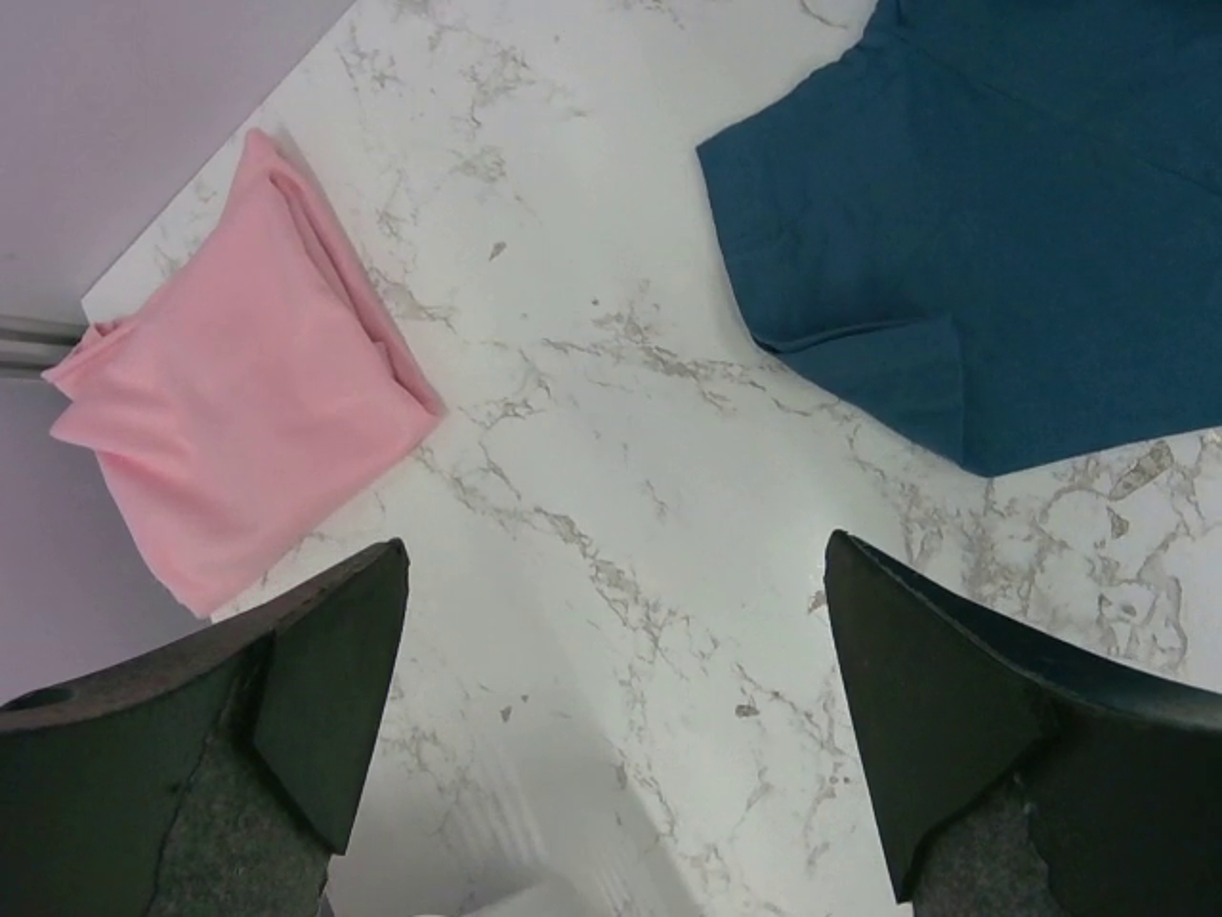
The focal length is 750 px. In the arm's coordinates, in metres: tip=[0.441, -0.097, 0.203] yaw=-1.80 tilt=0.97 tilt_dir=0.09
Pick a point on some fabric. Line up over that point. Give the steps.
Fabric: at (260, 390)
Where the gripper would land: (801, 511)
Offset right in the image ~ -0.285 m
Offset up in the image ~ 0.062 m
Image right, in the arm's axes = (cos(yaw), sin(yaw)) = (cos(-1.80), sin(-1.80)) = (-0.227, -0.974)
Image up, in the arm's axes = (-sin(yaw), cos(yaw)) = (0.974, -0.227)
Move = offset right * image right + offset up * image up = -0.285 * (-0.227, -0.974) + 0.062 * (0.974, -0.227) = (0.125, 0.264) m
New position = tip + move = (0.441, -0.097) + (0.125, 0.264) = (0.566, 0.167) m
Distance to move = sqrt(0.125**2 + 0.264**2) = 0.292 m
Lined up before moving (within 0.02 m)? 0.292 >= 0.02, so no
